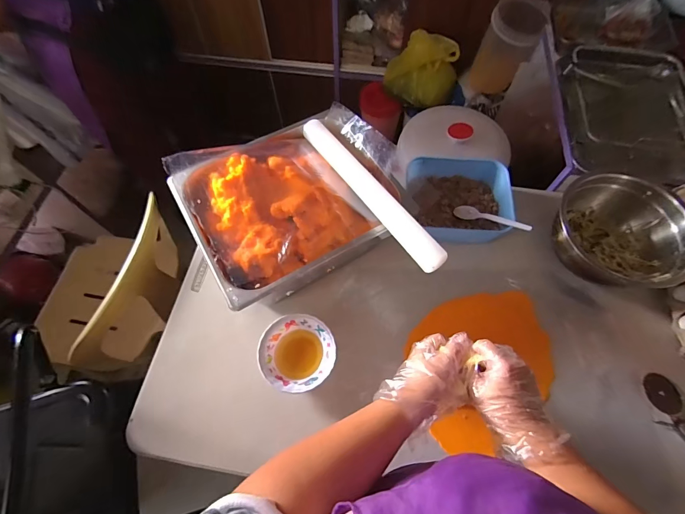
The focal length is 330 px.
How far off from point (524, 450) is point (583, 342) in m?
0.299

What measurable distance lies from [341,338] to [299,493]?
0.307 metres

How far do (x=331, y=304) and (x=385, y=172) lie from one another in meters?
0.251

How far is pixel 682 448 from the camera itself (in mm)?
492

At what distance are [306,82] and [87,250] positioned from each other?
95.2 centimetres

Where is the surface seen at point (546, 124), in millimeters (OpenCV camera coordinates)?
(550, -356, 888)

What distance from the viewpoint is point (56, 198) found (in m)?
1.315

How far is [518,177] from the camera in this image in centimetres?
96.9

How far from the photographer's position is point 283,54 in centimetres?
119.8

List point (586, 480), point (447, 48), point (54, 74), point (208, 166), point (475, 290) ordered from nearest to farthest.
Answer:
1. point (586, 480)
2. point (208, 166)
3. point (475, 290)
4. point (54, 74)
5. point (447, 48)

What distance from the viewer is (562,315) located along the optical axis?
1.856 feet

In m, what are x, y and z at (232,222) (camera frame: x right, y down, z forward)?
(-0.170, -0.054, 0.512)

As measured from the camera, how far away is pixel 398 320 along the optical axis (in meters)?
0.630

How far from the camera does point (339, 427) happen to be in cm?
35.6

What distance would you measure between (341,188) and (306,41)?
872 mm

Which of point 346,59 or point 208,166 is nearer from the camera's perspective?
point 208,166

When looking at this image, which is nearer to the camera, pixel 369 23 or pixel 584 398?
pixel 584 398

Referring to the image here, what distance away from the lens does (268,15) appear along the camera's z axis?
1.122 metres

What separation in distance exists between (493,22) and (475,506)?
113.4 centimetres

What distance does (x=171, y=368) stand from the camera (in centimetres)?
55.3

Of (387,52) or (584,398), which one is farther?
(387,52)

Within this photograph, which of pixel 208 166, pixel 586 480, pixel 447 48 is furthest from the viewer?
pixel 447 48

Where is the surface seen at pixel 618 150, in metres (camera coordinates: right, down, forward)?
(0.568, -0.218, 0.679)
